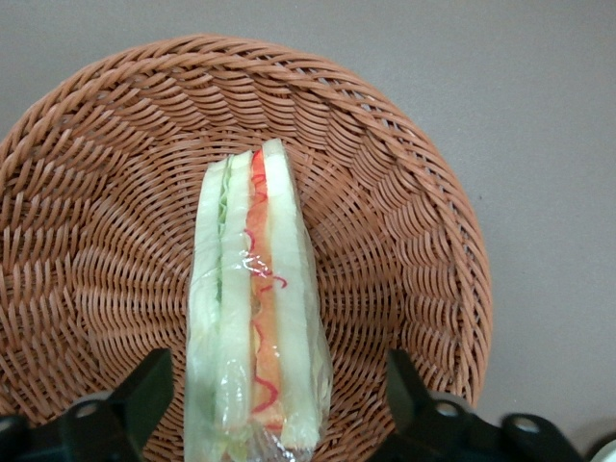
1. how far is the sandwich seen at (254, 308) from the surface at (189, 115) in real life
Use cm.
Approx. 13.0cm
2. Seen from the camera, which is farther off, the sandwich seen at (254, 308) or the basket seen at (404, 231)?
The basket
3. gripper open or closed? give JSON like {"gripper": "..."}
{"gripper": "open"}
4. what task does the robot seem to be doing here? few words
picking or placing a wrapped sandwich
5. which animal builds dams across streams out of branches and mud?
the beaver
6. Could you tell me how far apart the basket seen at (404, 231) and the surface at (286, 377) really are (cm)?
Approx. 11.6cm
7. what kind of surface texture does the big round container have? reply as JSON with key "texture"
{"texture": "woven"}
